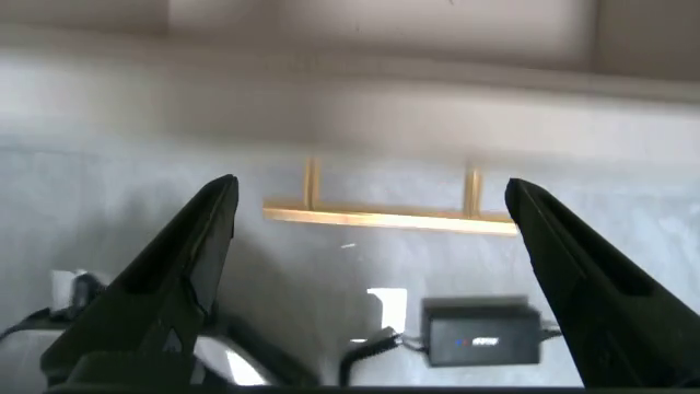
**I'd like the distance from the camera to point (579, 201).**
70.5 centimetres

